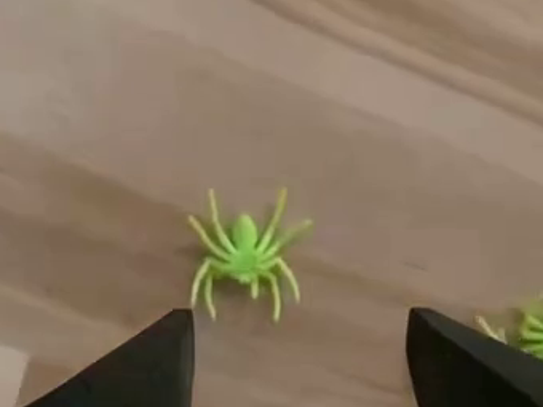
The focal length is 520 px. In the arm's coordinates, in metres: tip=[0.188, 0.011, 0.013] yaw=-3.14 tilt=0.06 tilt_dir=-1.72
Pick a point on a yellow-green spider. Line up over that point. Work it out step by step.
Yellow-green spider: at (246, 249)
Where the gripper would land: (298, 281)
Error right in the picture ~ -0.013 m
Error up in the picture ~ 0.010 m
Picture right, in the arm's axes = (cos(yaw), sin(yaw)) = (cos(-3.14), sin(-3.14)) = (-1.000, -0.002)
Picture up, in the arm's axes = (-sin(yaw), cos(yaw)) = (0.002, -1.000)
Move = error right * picture right + error up * picture up = -0.013 * (-1.000, -0.002) + 0.010 * (0.002, -1.000) = (0.013, -0.010) m
Target = tip + move = (0.188, 0.011) + (0.013, -0.010) = (0.201, 0.001) m
Distance to move = sqrt(0.013**2 + (-0.010)**2) = 0.016 m
Already lined up (within 0.02 m)? 0.016 < 0.02, so yes
